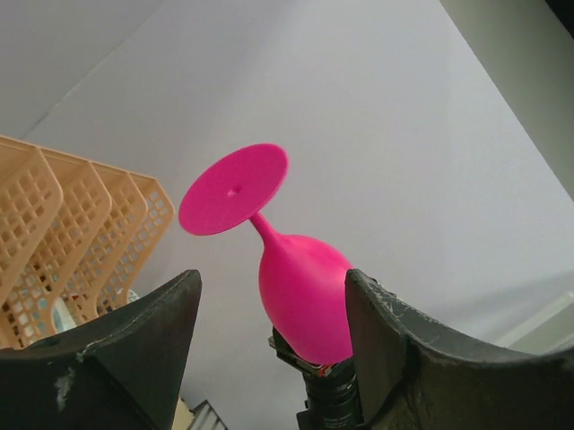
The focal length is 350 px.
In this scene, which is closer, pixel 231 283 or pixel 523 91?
pixel 231 283

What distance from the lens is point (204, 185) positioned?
22.6 centimetres

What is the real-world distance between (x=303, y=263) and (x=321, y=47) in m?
0.595

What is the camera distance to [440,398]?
57 mm

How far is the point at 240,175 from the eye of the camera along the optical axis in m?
0.213

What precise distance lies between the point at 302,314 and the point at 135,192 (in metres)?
0.436

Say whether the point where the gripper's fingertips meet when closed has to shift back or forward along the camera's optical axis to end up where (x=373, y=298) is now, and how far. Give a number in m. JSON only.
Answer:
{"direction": "back", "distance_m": 0.042}

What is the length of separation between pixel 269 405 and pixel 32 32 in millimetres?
866

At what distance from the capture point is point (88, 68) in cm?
74.6

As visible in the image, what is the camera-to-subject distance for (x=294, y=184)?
0.748 metres

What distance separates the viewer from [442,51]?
68.3 centimetres

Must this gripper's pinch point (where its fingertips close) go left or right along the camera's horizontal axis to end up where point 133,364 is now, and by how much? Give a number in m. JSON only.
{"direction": "left", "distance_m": 0.029}

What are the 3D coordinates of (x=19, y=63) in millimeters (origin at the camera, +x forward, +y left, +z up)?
(628, 495, 282)

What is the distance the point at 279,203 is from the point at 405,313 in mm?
667

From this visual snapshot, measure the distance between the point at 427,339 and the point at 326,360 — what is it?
0.210m

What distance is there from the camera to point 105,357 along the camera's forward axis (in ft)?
0.226

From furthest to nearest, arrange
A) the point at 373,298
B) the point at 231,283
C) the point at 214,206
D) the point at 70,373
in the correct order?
the point at 231,283
the point at 214,206
the point at 373,298
the point at 70,373

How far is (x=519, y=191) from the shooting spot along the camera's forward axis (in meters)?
0.708

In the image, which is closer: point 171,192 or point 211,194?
point 211,194

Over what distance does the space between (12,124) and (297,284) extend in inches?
32.24

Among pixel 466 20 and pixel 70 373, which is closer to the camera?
pixel 70 373

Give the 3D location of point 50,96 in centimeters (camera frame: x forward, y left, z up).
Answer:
(74.3, 51.9, 26.3)

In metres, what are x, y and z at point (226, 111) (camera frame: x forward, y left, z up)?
(0.740, 0.138, 0.227)

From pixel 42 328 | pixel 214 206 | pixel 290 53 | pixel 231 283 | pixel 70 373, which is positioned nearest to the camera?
pixel 70 373

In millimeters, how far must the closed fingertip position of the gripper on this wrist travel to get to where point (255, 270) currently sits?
621

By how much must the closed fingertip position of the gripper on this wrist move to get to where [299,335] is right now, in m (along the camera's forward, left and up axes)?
(0.110, -0.014, -0.062)

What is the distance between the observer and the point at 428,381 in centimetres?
6.1
